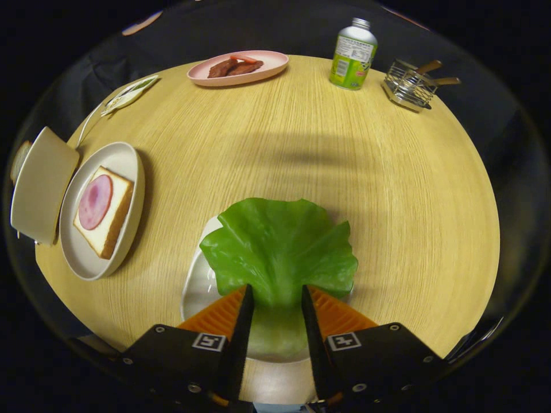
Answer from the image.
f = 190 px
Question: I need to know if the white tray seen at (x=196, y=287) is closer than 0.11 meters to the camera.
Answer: no

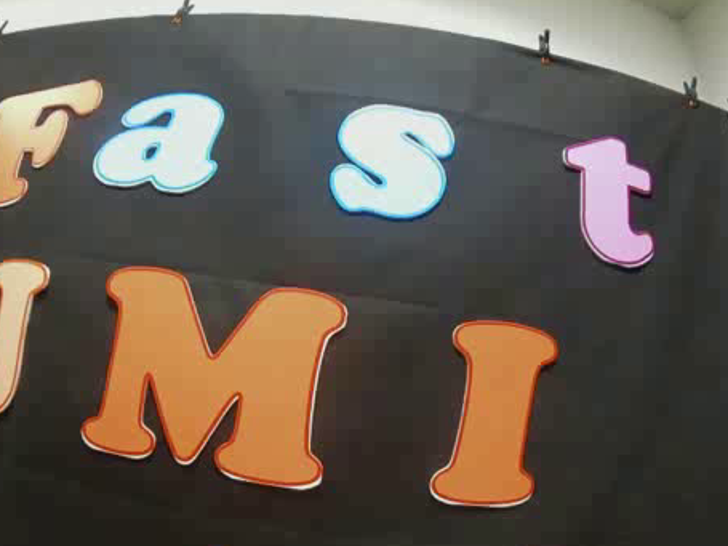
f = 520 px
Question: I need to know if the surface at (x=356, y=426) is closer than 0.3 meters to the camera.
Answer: no

